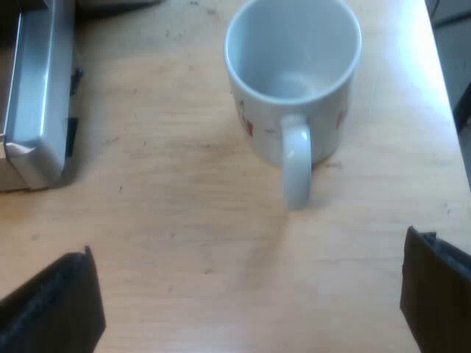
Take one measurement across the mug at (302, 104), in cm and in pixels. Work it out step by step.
Actual size: about 7.1 cm
Edge pixels: (235, 104), (349, 104)
Size in pixels = 349 - 235 = 114 px
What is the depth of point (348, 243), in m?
0.309
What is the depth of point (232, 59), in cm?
27.5
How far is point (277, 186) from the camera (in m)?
0.332
